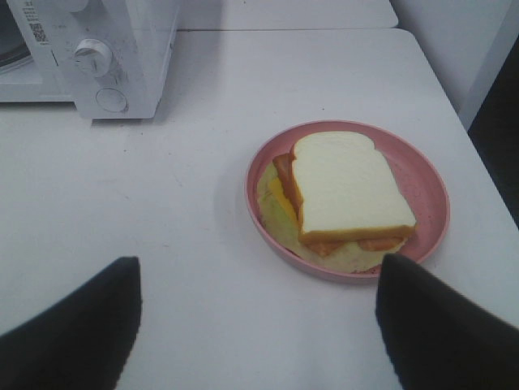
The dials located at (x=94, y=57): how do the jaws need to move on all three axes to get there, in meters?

left by 0.167; up by 0.039; forward by 0.351

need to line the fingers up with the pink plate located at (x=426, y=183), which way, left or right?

right

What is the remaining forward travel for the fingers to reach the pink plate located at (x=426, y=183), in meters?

0.311

